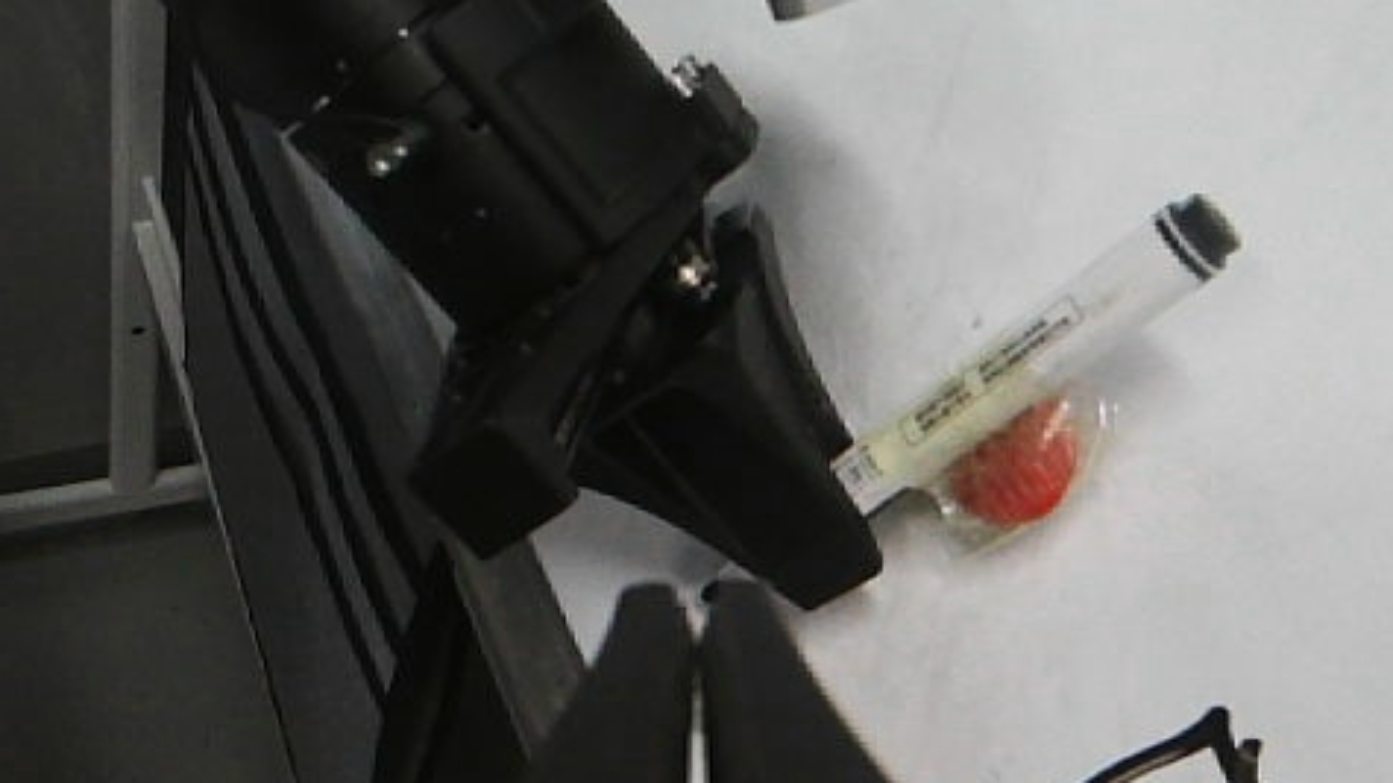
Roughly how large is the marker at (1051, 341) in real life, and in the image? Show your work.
Real size ≈ 9.2 cm
Endpoints: (848, 489), (1223, 217)
Size in the image = sqrt((1223 - 848)^2 + (489 - 217)^2) = 463 px
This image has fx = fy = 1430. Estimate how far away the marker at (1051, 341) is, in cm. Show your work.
Distance from the camera = focal length * real size / size in the image = 1430 * 9.2 / 463 = 28.4 cm
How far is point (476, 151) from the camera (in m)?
0.254
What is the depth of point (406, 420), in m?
0.395
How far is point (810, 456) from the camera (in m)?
0.287
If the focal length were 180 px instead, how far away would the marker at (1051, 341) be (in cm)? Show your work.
Distance from the camera = focal length * real size / size in the image = 180 * 9.2 / 463 = 3.6 cm
